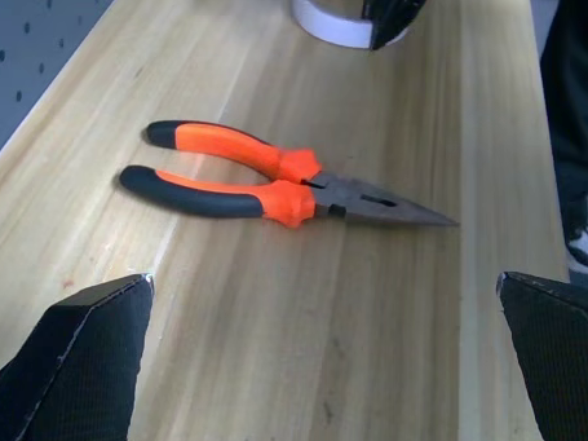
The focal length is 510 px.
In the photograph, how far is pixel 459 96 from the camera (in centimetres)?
31.4

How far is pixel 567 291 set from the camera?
8.5 centimetres

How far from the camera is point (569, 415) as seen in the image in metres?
0.078

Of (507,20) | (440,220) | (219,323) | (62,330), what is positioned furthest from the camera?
(507,20)

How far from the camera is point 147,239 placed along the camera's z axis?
0.751 ft

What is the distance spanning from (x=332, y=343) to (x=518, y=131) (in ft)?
0.591

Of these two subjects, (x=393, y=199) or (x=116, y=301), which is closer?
(x=116, y=301)

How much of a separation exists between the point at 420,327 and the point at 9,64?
0.235 m

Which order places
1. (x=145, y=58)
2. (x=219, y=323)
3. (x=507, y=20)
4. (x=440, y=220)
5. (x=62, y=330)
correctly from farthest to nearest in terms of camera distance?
(x=507, y=20) → (x=145, y=58) → (x=440, y=220) → (x=219, y=323) → (x=62, y=330)

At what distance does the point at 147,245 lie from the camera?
8.94 inches

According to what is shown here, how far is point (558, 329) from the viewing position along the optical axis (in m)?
0.082

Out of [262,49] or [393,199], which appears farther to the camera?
[262,49]

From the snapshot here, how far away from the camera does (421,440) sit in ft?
0.617

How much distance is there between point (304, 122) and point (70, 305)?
222mm

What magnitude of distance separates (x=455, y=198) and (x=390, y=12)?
13.3cm

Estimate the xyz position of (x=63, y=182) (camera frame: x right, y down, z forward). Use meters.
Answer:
(-0.111, -0.018, 0.243)

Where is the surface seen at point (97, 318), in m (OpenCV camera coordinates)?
(-0.030, 0.015, 0.076)

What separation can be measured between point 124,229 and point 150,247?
16 mm

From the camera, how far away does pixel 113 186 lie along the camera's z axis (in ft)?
0.803

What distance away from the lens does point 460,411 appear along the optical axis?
196 mm

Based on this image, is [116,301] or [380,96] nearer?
[116,301]

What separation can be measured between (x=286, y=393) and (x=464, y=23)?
0.962ft

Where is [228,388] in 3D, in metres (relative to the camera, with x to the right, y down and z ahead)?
(-0.025, 0.065, 0.192)
